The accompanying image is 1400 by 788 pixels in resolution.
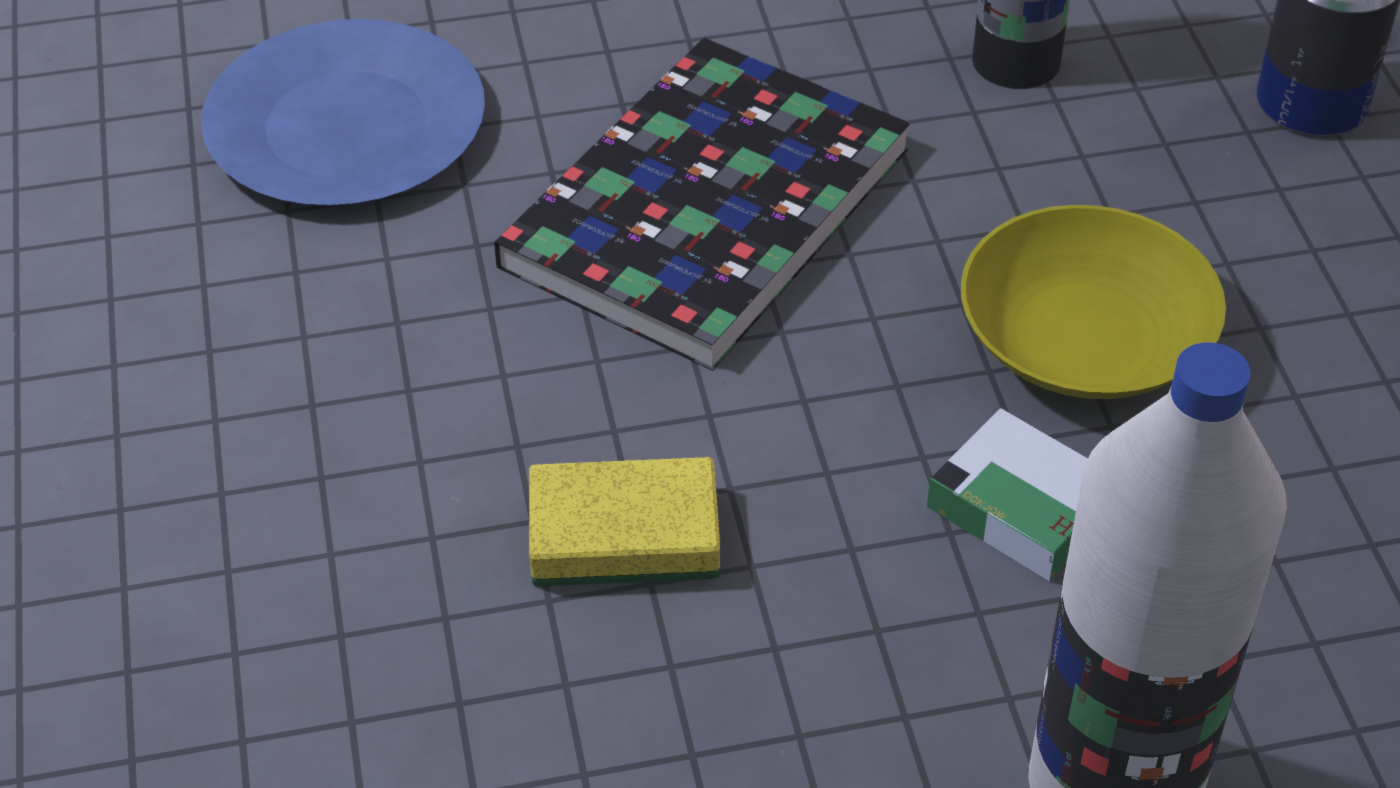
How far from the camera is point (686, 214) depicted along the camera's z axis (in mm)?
1410

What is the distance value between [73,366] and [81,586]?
0.553ft

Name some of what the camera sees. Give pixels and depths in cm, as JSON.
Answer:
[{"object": "plate", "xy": [342, 111], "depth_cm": 150.6}, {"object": "bowl", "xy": [1090, 299], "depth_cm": 138.5}]

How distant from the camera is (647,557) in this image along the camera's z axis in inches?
48.44

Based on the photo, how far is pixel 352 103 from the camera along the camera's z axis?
151.2 cm

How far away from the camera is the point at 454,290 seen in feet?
4.59

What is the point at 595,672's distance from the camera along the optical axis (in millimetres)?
1207

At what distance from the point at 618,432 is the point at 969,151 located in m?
0.33

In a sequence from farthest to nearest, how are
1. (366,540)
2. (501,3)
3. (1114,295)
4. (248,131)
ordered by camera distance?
1. (501,3)
2. (248,131)
3. (1114,295)
4. (366,540)

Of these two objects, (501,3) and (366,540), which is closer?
(366,540)

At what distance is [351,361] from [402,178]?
14.8 cm

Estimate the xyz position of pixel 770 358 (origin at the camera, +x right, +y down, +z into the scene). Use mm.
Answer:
(42, -21, 1359)

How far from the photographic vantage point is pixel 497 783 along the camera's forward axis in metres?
1.16

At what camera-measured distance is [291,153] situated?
1479mm

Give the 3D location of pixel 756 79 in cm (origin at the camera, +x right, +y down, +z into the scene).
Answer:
(3.7, -20.7, 149.6)

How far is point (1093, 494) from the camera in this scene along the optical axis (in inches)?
38.57

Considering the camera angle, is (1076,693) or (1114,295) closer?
(1076,693)

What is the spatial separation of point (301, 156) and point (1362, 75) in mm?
685
